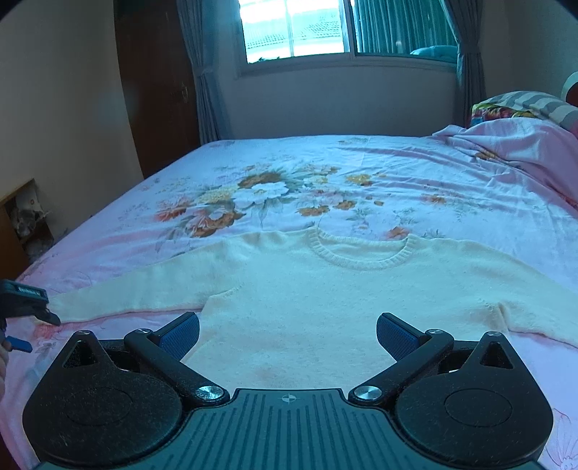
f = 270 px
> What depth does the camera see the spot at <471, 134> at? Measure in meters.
0.766 m
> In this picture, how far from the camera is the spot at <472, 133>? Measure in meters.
0.760 m
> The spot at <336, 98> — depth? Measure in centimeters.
163.0 cm
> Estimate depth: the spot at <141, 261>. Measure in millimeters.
458 mm
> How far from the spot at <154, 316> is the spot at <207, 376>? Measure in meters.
0.145 m
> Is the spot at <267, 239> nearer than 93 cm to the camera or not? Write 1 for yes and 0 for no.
1
